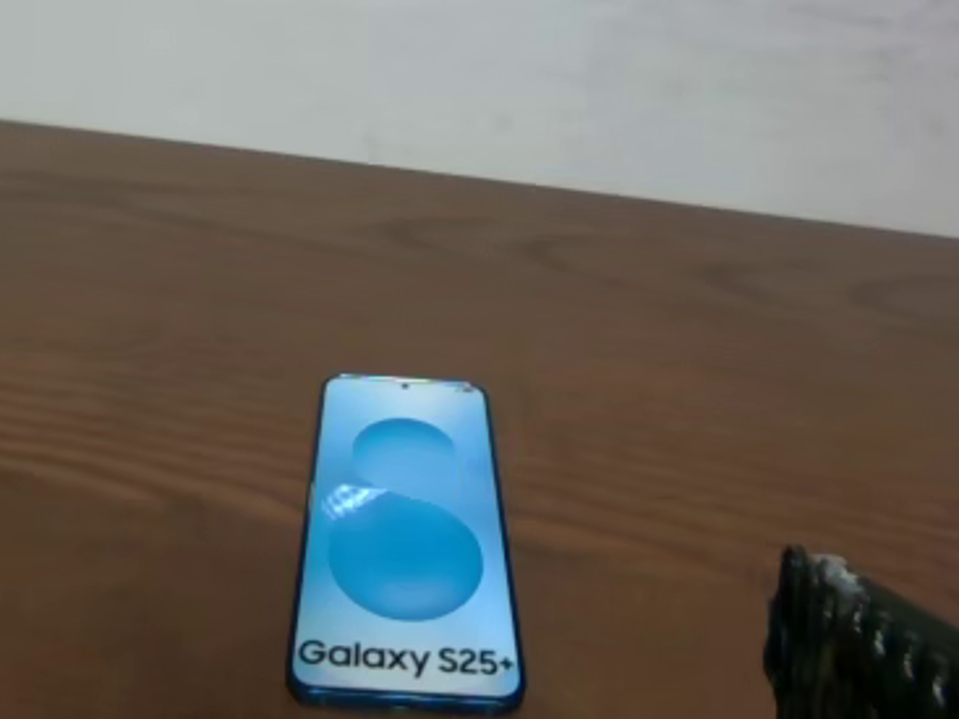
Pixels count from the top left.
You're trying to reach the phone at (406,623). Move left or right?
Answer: Right
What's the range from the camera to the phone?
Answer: Around 0.280 meters
